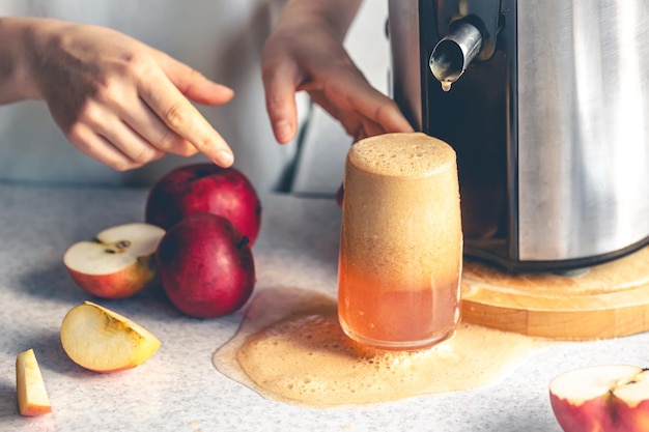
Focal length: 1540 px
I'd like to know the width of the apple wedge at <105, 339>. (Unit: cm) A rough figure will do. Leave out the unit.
4
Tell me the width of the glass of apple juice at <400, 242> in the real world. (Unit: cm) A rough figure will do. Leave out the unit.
7
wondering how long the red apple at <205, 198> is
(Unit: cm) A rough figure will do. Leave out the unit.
8
